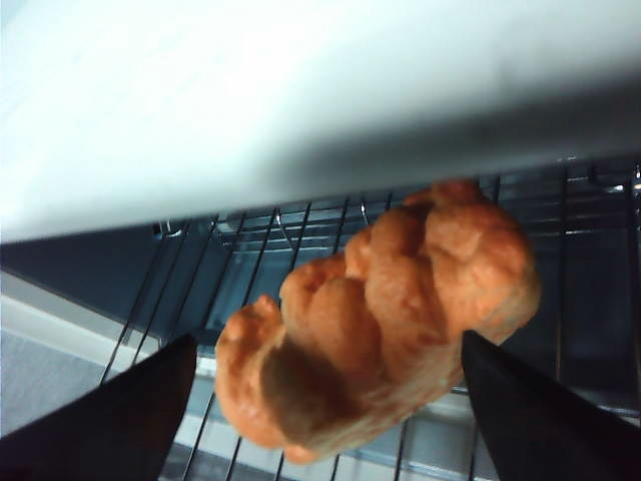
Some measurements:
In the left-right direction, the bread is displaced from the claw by 1.3 centimeters right.
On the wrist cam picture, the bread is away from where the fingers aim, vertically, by 0.8 centimeters up.
